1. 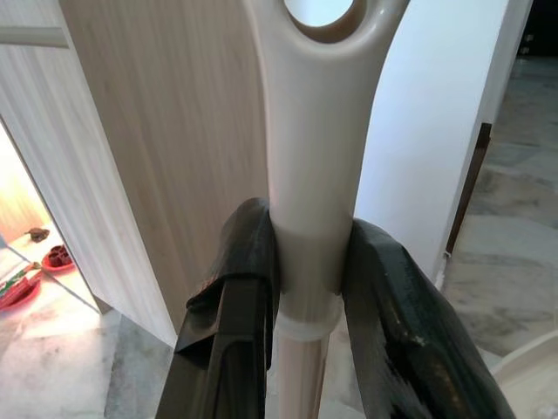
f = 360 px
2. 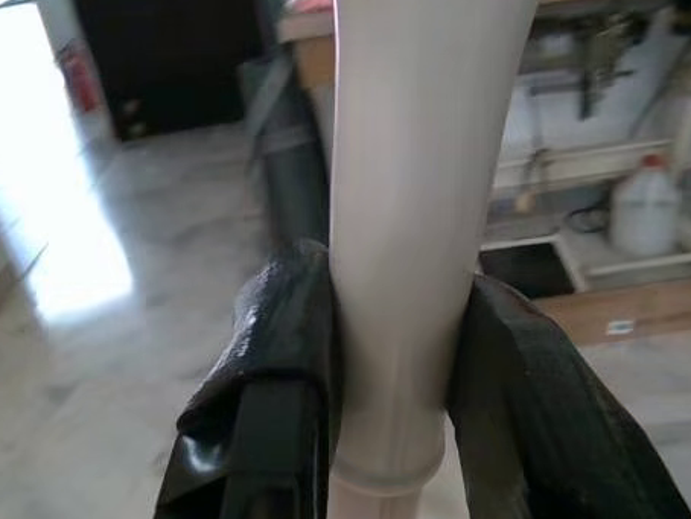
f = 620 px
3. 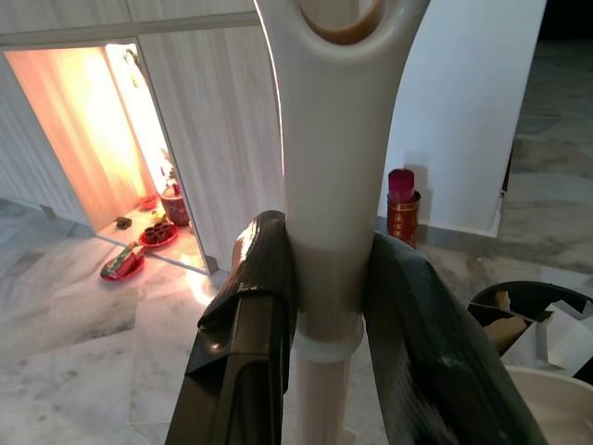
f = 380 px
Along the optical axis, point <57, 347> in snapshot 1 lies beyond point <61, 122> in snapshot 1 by 40.7 cm.
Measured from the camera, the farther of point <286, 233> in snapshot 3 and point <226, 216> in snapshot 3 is point <226, 216> in snapshot 3.
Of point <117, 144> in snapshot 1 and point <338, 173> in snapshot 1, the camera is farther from point <117, 144> in snapshot 1.
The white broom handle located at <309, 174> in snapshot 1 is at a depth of 7.3 cm.
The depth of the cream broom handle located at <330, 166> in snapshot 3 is 7.3 cm.
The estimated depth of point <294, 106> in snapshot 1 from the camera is 6.6 cm.
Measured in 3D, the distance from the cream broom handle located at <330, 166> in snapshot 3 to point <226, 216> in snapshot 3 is 106.5 cm.
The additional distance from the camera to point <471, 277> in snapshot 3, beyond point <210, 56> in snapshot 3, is 34.9 cm.
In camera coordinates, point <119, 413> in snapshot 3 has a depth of 94.0 cm.
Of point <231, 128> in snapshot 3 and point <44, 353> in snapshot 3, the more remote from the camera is point <44, 353> in snapshot 3.
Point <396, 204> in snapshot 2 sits 7.8 cm from the camera.
